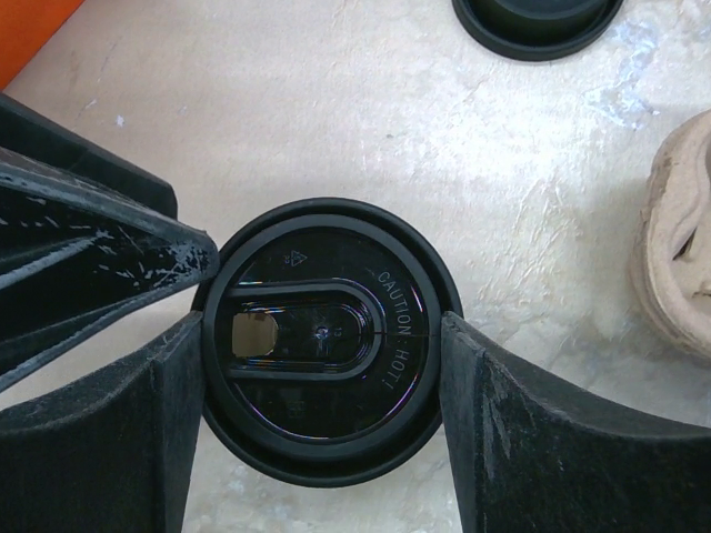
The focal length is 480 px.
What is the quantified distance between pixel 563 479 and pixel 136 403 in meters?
0.07

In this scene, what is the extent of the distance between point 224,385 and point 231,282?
0.099 feet

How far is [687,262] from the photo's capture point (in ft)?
0.74

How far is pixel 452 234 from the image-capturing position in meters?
0.25

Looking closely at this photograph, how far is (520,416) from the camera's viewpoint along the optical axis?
0.09m

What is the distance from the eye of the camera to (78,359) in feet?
0.82

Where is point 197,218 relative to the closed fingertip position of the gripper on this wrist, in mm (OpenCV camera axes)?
(-76, -44, 109)

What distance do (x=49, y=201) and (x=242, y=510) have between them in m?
0.20

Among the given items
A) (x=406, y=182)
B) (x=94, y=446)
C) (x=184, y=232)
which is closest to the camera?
(x=94, y=446)

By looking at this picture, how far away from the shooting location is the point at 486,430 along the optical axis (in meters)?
0.10

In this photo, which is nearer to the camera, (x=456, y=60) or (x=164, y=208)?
(x=164, y=208)

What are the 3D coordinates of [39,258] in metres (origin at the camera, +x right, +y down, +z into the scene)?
(-0.070, -0.002, 0.103)

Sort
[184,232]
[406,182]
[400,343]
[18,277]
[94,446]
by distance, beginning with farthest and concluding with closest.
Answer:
[406,182]
[400,343]
[184,232]
[18,277]
[94,446]

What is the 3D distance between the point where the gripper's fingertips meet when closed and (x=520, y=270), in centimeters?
13.5

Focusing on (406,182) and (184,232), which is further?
(406,182)

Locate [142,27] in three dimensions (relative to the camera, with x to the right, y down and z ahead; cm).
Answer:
(-12.4, -14.0, 27.5)

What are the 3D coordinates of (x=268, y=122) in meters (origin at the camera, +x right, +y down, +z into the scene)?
(-0.048, -0.079, 0.264)

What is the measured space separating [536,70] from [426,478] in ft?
0.71

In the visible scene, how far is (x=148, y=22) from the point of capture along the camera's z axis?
0.904 feet

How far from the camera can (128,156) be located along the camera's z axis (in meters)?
0.27

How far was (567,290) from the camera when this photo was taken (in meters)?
0.24

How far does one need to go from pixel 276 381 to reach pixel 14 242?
0.248ft

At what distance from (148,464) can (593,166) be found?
245 mm

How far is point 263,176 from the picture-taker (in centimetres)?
25.9

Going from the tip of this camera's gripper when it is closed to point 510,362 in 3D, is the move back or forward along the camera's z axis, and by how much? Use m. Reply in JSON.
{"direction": "back", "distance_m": 0.044}

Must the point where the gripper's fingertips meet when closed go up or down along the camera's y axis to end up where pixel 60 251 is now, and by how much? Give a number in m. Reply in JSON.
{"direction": "up", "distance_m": 0.021}

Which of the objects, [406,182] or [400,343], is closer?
[400,343]
